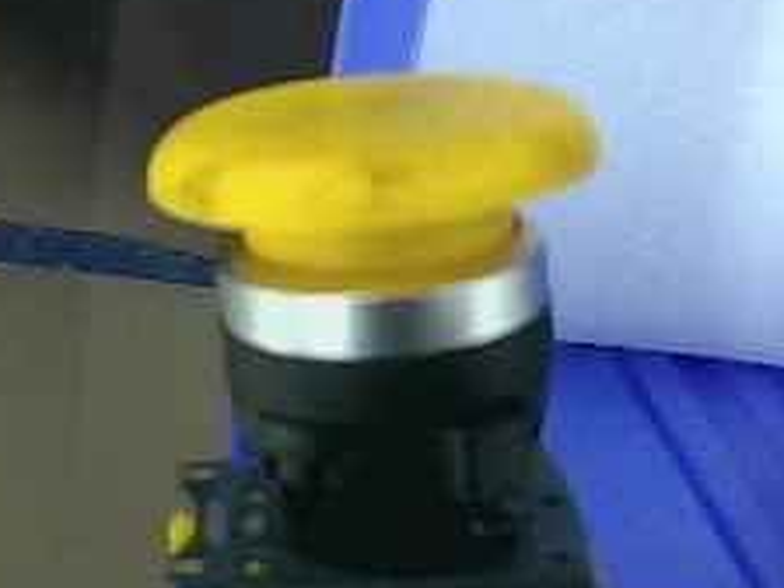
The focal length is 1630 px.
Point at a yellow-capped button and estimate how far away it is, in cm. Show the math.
Position in the image: (362, 183)
Opposite edges: (148, 182), (572, 182)
Apparent span = 572 - 148 = 424 px
True span ≈ 3.9 cm
Distance = focal length · true span / apparent span = 1630 · 3.9 / 424 = 15.0 cm
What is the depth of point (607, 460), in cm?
31.2
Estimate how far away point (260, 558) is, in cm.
14.6
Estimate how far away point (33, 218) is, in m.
0.372
